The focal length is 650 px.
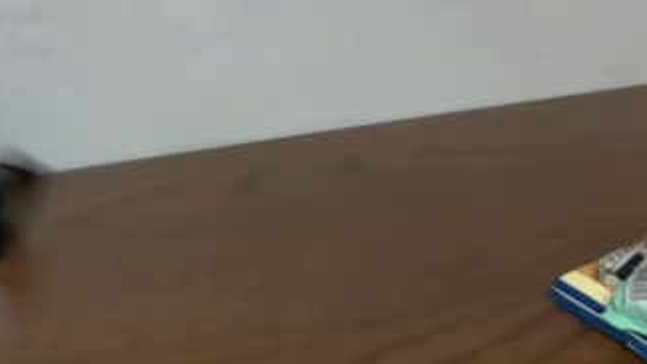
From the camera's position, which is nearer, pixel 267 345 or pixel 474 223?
pixel 267 345

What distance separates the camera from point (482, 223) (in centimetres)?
43.9

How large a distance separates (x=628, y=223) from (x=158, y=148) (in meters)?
0.395

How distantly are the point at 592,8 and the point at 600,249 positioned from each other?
11.61 inches

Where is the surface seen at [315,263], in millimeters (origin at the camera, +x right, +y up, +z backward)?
(-5, -53, -418)

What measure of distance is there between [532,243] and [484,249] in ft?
0.104

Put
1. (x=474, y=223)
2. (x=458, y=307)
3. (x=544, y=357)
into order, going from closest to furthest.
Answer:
(x=544, y=357) → (x=458, y=307) → (x=474, y=223)

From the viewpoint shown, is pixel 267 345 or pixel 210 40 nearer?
pixel 267 345

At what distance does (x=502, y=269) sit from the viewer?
39.3 centimetres

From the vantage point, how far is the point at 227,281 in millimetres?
411

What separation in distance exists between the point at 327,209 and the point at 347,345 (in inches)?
5.76

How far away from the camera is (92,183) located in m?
0.564

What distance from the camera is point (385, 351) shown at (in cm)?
34.0

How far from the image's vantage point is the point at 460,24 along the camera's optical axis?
1.932 ft

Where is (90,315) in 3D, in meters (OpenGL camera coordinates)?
(-0.144, -0.083, -0.397)

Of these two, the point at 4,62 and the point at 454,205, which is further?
the point at 4,62

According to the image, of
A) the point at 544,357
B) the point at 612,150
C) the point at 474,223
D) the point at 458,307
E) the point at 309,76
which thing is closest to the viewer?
the point at 544,357

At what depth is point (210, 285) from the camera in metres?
0.411

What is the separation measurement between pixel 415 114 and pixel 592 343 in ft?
1.079

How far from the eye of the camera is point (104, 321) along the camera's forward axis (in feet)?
1.277

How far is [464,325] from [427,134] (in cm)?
26.0

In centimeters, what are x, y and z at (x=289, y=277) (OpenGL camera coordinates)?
(-2.1, -6.1, -40.8)

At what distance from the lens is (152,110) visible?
22.57 inches
